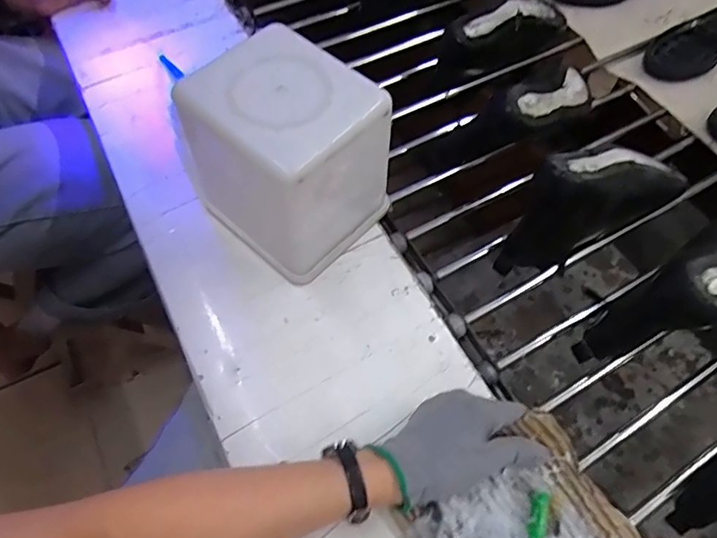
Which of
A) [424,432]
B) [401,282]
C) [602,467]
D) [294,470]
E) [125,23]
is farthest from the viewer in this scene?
[125,23]

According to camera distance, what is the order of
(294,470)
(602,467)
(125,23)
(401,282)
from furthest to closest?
1. (125,23)
2. (602,467)
3. (401,282)
4. (294,470)

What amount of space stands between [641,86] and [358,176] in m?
0.510

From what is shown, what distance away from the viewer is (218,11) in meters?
0.735

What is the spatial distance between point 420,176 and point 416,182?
11 millimetres

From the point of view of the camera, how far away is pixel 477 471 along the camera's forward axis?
0.398 m

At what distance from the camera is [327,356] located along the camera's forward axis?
48.3cm

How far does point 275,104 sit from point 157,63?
34.0cm

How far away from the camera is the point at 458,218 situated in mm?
612

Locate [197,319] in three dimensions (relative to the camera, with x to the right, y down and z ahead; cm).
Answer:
(-15.4, 4.9, 50.1)

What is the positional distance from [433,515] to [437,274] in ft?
0.817

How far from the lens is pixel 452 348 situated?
1.613 ft

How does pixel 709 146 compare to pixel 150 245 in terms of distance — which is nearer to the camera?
pixel 150 245

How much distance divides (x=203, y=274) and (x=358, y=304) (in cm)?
16.0

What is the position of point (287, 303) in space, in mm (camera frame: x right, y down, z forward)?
(-69, 33, 509)

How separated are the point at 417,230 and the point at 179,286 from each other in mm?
267

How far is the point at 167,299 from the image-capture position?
512mm

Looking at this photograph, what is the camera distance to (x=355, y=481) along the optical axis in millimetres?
373

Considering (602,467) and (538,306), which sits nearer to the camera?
(602,467)

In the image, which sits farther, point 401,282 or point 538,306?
point 538,306

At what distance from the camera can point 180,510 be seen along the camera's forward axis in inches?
12.66

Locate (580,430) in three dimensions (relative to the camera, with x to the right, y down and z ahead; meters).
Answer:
(0.277, 0.202, 0.652)

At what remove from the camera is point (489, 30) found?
26.96 inches
